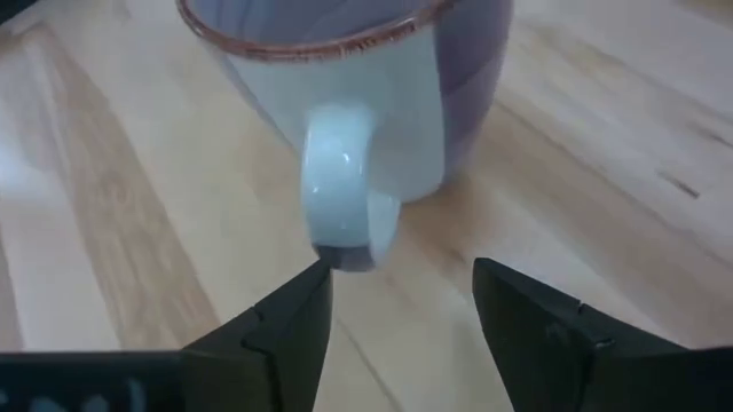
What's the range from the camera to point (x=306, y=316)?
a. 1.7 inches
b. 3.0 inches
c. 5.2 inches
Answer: b. 3.0 inches
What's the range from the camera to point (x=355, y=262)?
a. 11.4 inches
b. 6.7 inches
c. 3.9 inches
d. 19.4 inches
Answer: c. 3.9 inches
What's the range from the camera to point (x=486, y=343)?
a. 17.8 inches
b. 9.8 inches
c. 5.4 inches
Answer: c. 5.4 inches
